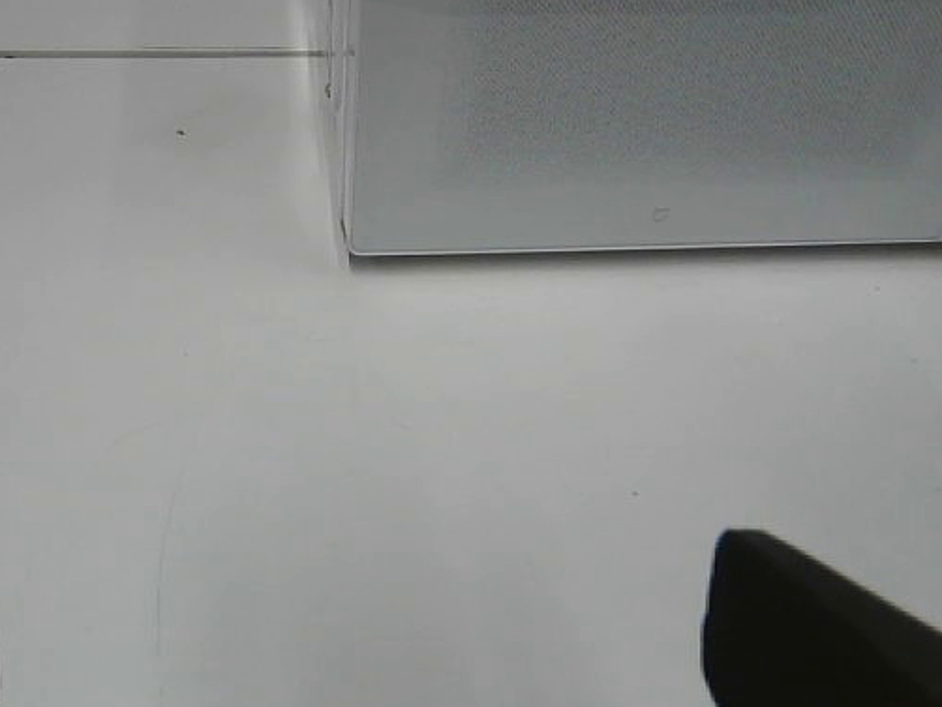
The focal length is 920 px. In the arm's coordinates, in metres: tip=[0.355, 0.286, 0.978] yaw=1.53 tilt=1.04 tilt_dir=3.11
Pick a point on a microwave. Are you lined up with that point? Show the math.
Microwave: at (498, 122)
Going straight down, the gripper lands: below the picture
Gap right in the picture ≈ 0.078 m
Gap up in the picture ≈ 0.358 m
Picture right, in the arm's axes = (cos(yaw), sin(yaw)) = (cos(1.53), sin(1.53)) = (0.041, 0.999)
Picture up, in the arm's axes = (-sin(yaw), cos(yaw)) = (-0.999, 0.041)
Move = gap right × picture right + gap up × picture up = 0.078 × (0.041, 0.999) + 0.358 × (-0.999, 0.041) = (-0.354, 0.093) m
Goal = tip + move = (0.355, 0.286) + (-0.354, 0.093) = (0.001, 0.379) m
Distance to move = √((-0.354)² + 0.093²) = 0.366 m
Lined up (within 0.02 m)? 0.366 ≥ 0.02, so no
